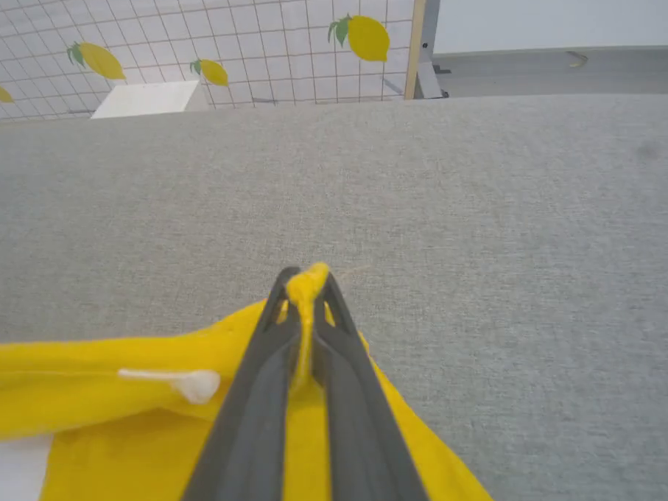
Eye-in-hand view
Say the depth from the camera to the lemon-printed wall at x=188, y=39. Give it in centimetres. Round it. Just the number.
72
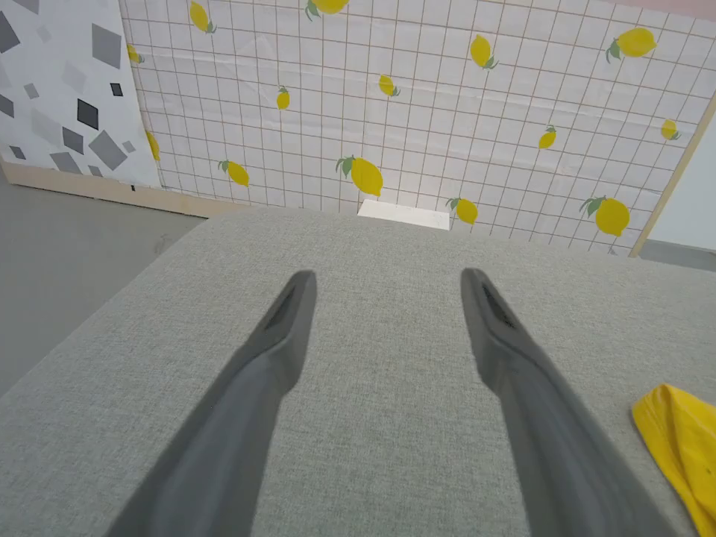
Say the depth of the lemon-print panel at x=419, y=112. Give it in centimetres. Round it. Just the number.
80
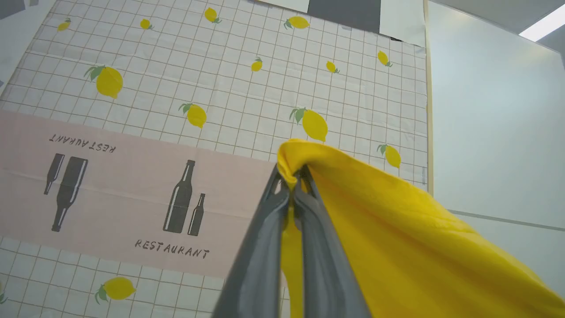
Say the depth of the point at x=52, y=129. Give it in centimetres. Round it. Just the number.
48
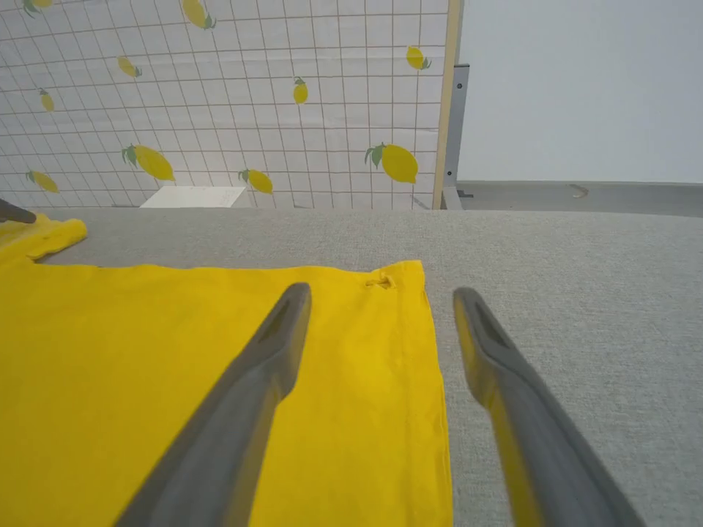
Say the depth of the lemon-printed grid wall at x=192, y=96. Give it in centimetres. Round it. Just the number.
78
